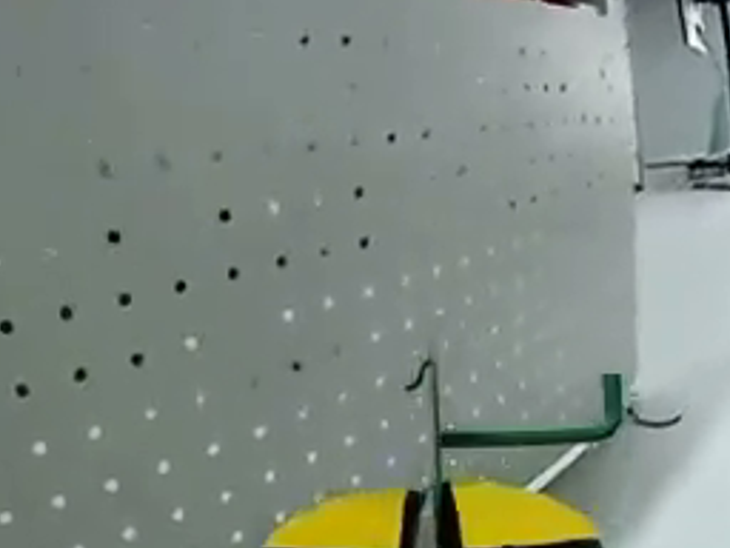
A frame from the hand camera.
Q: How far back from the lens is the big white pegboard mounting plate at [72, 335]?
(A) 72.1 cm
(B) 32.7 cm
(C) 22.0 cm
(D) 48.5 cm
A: C
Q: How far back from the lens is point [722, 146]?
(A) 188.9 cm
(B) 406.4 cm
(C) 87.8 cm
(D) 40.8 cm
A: A
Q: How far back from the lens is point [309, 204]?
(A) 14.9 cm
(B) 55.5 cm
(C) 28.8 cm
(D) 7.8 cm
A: C
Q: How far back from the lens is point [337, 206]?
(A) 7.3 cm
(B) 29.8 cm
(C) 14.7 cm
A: B
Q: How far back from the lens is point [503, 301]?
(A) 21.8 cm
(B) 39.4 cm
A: B
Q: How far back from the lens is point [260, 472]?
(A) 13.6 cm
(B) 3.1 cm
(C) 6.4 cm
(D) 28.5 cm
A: D
